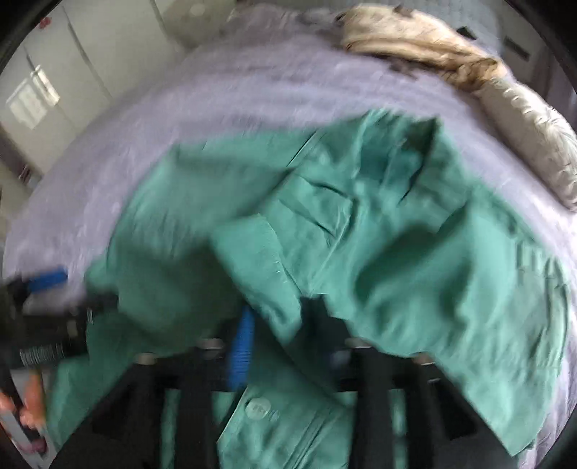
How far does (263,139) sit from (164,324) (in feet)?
0.70

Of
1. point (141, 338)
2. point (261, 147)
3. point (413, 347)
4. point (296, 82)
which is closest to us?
point (413, 347)

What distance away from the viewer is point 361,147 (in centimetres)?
18.3

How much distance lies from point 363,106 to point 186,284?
1.094 feet

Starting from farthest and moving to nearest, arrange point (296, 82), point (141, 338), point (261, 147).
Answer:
point (296, 82) → point (261, 147) → point (141, 338)

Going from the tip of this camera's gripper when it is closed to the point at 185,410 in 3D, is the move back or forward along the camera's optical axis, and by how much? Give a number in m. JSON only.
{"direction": "back", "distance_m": 0.087}

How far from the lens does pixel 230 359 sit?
2.68 inches

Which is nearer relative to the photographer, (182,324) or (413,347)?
(413,347)

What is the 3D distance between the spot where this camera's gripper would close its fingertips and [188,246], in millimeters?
105

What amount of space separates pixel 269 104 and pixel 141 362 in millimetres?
354

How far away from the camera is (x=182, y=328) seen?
6.05 inches

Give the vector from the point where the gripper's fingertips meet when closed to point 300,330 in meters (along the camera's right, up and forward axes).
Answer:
(0.006, -0.003, -0.033)

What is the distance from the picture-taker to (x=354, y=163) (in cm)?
18.0

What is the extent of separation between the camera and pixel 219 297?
0.526 feet

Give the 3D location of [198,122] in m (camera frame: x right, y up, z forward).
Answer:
(-0.134, 0.193, 0.294)

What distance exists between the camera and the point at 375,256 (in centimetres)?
14.8

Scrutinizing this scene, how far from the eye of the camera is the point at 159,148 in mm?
272

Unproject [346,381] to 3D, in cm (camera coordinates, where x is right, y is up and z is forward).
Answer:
(2.1, -4.7, 6.4)

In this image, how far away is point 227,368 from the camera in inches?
2.55

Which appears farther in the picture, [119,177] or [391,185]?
[119,177]

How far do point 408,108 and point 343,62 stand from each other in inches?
9.78

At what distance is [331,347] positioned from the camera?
0.234ft

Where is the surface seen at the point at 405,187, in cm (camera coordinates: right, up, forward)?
(10.3, 4.9, 16.6)

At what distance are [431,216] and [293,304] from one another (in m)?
0.14

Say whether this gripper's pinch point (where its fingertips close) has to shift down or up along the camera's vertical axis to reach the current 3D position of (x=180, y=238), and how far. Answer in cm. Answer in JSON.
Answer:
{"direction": "up", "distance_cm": 4.2}

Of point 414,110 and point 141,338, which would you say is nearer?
point 141,338

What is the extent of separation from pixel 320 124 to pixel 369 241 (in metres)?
0.18
